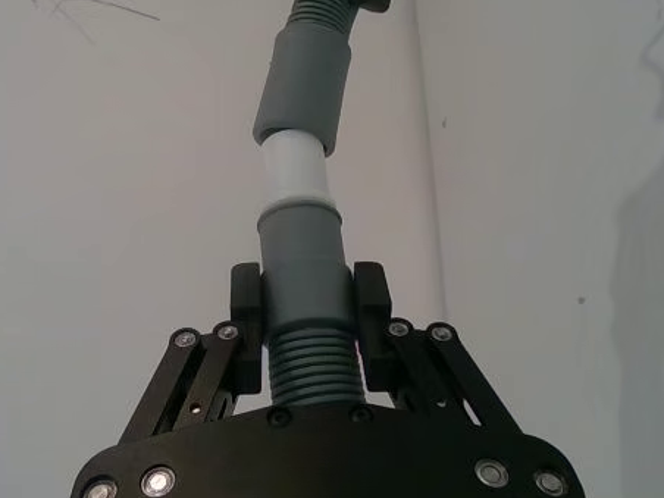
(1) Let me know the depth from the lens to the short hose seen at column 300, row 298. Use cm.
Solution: Approximately 15.5 centimetres
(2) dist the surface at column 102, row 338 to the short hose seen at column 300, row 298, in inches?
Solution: Approximately 13.9 inches
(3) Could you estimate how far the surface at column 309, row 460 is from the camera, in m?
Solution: Approximately 0.104 metres
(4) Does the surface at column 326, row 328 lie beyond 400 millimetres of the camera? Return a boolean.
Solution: False
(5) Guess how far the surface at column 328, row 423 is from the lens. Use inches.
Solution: Approximately 4.4 inches
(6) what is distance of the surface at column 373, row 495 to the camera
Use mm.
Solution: Approximately 99 millimetres
